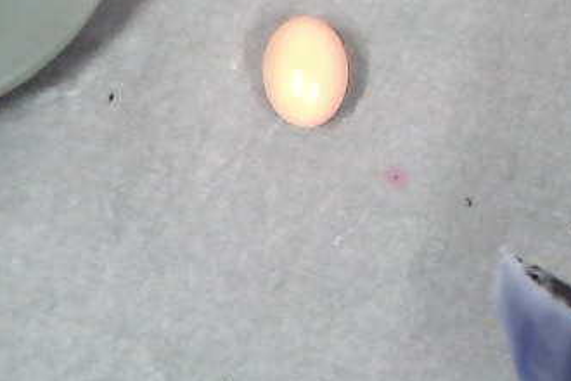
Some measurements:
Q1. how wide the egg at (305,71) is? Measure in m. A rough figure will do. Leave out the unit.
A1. 0.04

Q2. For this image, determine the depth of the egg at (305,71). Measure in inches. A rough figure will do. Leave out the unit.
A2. 15

